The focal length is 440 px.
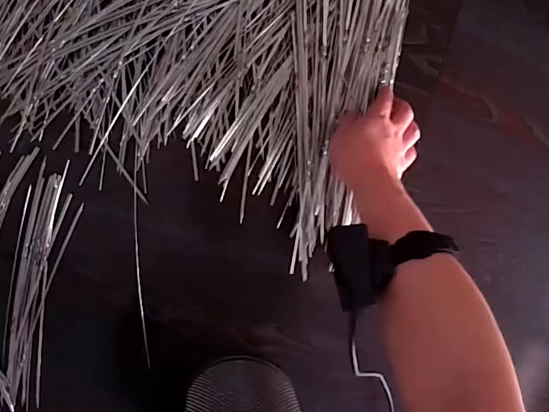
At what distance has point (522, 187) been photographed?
0.565 metres

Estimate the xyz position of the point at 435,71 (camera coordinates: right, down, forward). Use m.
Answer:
(0.210, -0.184, 0.535)

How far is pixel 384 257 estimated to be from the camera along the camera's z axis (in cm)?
34.5

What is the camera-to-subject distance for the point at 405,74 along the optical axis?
1.742ft

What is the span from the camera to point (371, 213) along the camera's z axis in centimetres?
39.8

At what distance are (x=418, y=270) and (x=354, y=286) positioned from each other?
0.053m

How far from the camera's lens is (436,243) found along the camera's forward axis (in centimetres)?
34.8

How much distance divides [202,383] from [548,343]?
57.1cm

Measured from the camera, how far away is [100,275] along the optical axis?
49.2cm

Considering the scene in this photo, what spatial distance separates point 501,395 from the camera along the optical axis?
247mm

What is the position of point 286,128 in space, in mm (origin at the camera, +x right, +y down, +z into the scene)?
(14, -91, 507)

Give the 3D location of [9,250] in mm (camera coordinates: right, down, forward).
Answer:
(-337, 48, 477)

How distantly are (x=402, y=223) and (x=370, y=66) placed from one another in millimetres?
233

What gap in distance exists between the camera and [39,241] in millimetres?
481

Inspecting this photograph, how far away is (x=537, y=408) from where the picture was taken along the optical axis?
0.637m
